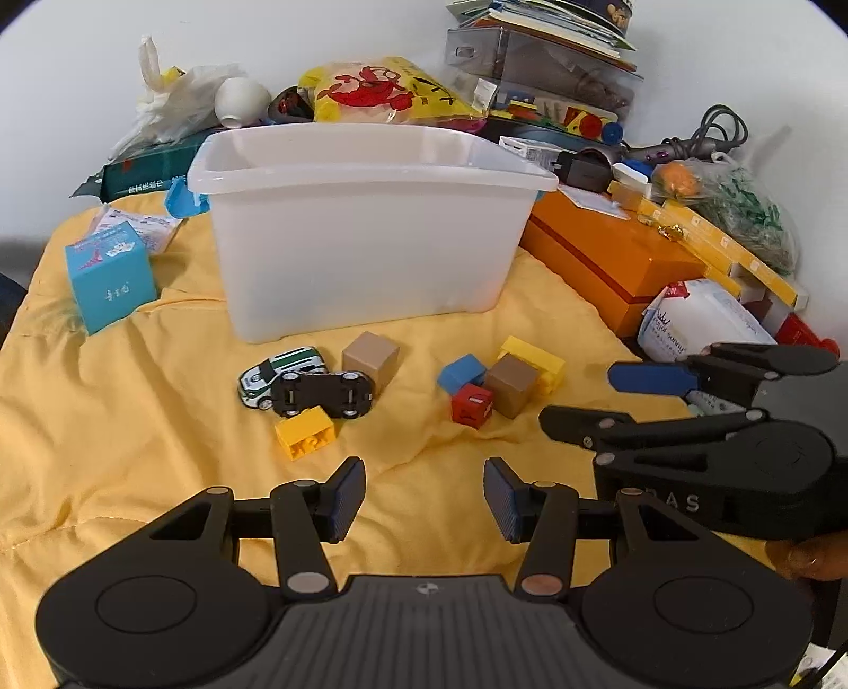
gripper opening for the small yellow brick at (x=307, y=431): 2 cm
the wooden block at (x=510, y=379) width, estimated: 3 cm
distance from the yellow cloth at (x=125, y=420) to the small yellow brick at (x=307, y=431): 13 cm
